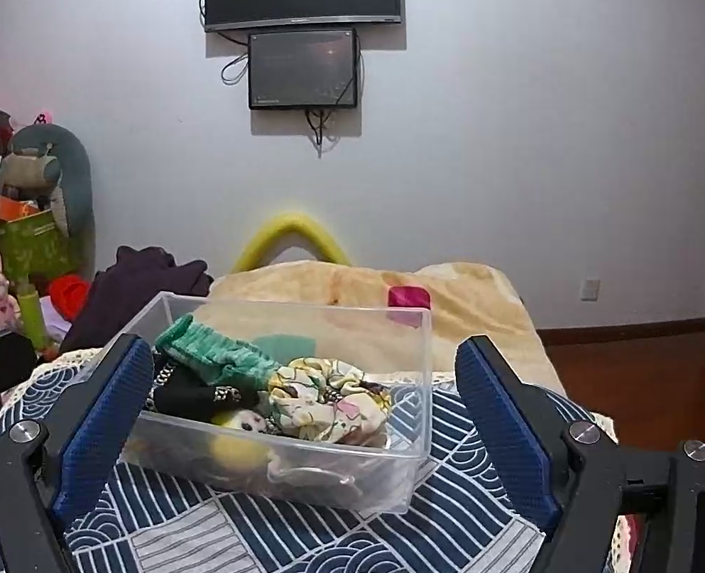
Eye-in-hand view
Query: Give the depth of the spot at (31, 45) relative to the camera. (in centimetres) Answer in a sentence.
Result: Seen from the camera, the spot at (31, 45) lies at a depth of 138.6 cm.
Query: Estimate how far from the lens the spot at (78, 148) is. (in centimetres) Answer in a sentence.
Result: The camera sees the spot at (78, 148) at a depth of 149.7 cm.
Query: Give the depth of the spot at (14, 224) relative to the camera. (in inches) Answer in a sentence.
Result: The spot at (14, 224) sits 48.7 in from the camera.
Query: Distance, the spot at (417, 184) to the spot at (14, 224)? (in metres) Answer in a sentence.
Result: In the real scene, the spot at (417, 184) and the spot at (14, 224) are separated by 1.522 m, point to point.
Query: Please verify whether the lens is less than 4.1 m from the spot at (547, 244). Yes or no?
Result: Yes.
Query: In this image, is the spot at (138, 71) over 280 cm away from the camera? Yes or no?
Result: No.
